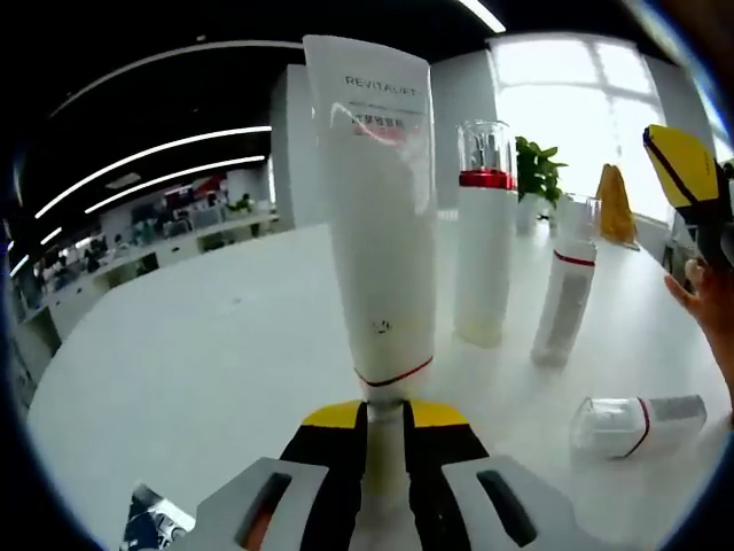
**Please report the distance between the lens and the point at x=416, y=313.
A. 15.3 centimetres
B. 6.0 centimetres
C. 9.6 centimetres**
C

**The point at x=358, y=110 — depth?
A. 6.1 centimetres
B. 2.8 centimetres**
A

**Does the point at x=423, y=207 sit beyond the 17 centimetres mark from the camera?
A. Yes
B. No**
B

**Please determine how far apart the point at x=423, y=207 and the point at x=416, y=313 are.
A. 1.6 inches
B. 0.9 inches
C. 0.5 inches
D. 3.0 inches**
A

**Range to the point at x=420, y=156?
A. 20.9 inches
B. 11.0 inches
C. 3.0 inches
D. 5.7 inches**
C

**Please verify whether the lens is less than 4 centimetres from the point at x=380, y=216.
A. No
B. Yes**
A

